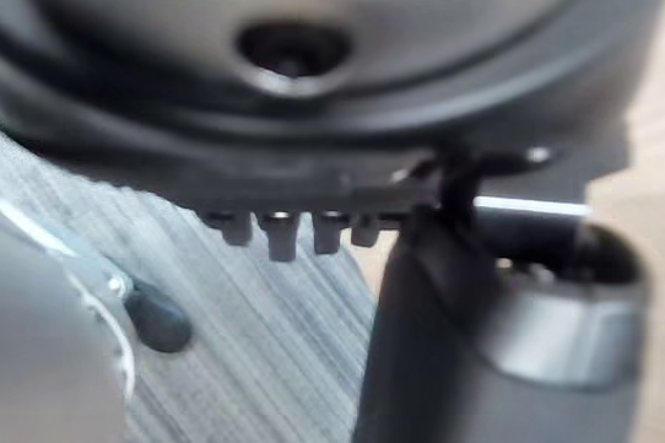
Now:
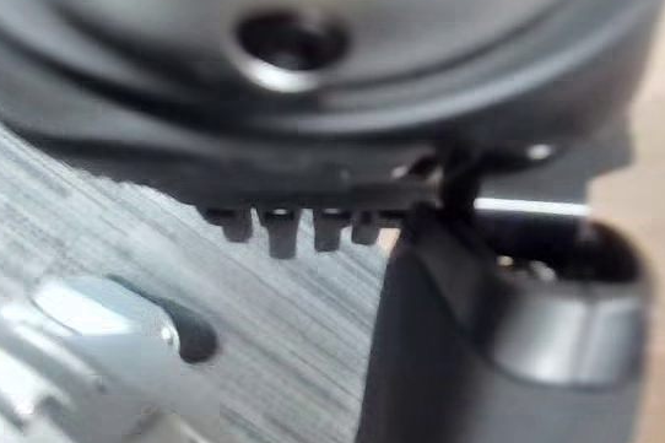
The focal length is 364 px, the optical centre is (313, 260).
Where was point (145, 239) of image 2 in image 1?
[147, 230]
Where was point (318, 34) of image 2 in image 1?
moved
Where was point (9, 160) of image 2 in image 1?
hidden
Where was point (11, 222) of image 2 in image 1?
[30, 181]
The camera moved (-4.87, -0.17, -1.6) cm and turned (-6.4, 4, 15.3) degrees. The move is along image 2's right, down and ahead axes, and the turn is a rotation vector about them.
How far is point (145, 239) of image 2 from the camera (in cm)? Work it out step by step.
Match in image 1: (147, 230)
Lens distortion: small
Without the rotation = (147, 230) rotated by (6.4, -4, -15.3) degrees = (106, 238)
Shift in x = 106 - 145 = -39 px
Pixels from centre = 106 - 313 = -207 px
Depth = (focal length * move right - pixels from centre * move ahead) / shift = (364 * (-4.87) - (-207) * (-1.6)) / (-39) = (-1772.68 - 331.2) / (-39) = -2103.88 / (-39) = 53.9 cm
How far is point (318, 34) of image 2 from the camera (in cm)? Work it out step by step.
Match in image 1: it moved, so can't triangulate
Depth: about 4.5 cm
